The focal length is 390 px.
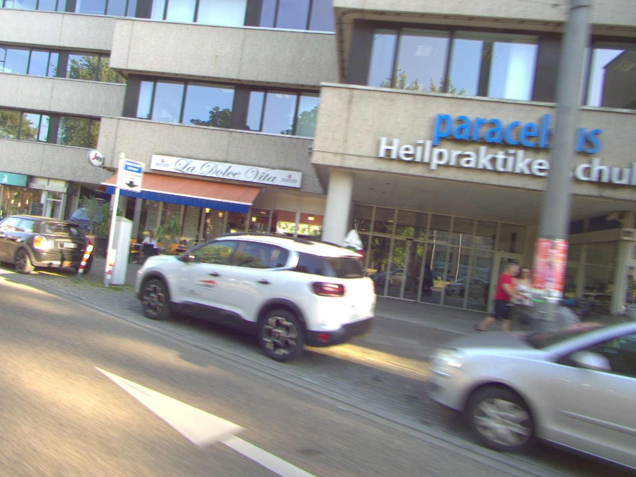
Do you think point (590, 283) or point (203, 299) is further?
point (590, 283)

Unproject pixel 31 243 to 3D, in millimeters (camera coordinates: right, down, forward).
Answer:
(-7122, 129, 9540)

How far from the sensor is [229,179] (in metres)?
15.0

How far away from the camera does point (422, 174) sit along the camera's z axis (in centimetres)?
976

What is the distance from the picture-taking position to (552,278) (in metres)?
6.84

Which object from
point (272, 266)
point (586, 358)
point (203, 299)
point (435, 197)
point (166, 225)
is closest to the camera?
point (586, 358)

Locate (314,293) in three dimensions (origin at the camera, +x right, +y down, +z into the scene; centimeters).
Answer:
(-5, 72, 524)

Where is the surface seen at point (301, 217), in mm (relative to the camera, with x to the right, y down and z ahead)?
(-741, -900, 17740)

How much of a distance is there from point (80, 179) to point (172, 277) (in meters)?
20.9

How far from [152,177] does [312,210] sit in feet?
21.4

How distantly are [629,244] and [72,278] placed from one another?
14.7 metres

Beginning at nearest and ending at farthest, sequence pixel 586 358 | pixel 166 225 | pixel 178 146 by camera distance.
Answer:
pixel 586 358 → pixel 178 146 → pixel 166 225

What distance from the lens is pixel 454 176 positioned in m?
9.67

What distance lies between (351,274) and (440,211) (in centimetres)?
990

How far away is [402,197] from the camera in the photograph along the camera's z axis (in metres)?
12.8

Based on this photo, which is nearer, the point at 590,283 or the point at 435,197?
the point at 435,197

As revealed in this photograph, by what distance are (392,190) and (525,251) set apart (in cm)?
675

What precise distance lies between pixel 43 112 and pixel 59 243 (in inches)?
743

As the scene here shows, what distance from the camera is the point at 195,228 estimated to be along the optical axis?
657 inches

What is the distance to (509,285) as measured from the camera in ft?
28.5

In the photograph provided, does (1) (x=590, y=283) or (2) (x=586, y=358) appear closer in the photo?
(2) (x=586, y=358)

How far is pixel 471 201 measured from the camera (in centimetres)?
1203

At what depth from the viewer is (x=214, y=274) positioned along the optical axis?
612cm
